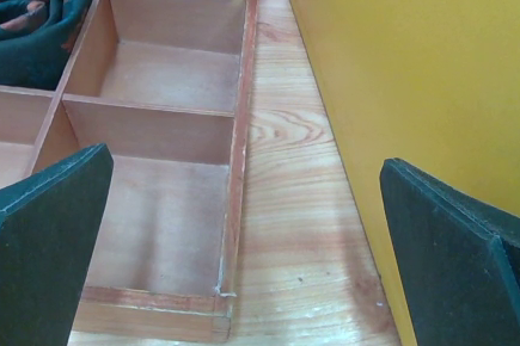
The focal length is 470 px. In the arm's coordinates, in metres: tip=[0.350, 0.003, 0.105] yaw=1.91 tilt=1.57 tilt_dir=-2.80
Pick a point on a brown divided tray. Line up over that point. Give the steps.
Brown divided tray: at (157, 81)
Going straight down, the gripper lands at: (238, 224)
Error right in the image ≈ -0.051 m
Error up in the image ≈ 0.109 m
Image right, in the arm's axes = (cos(yaw), sin(yaw)) = (cos(1.91), sin(1.91)) = (-0.333, 0.943)
Image up, in the arm's axes = (-sin(yaw), cos(yaw)) = (-0.943, -0.333)
Move = error right * image right + error up * image up = -0.051 * (-0.333, 0.943) + 0.109 * (-0.943, -0.333) = (-0.086, -0.084) m
Goal = tip + move = (0.350, 0.003) + (-0.086, -0.084) = (0.264, -0.081) m
Distance to move = sqrt((-0.086)^2 + (-0.084)^2) = 0.120 m
Already lined up (within 0.02 m)? 0.120 >= 0.02, so no
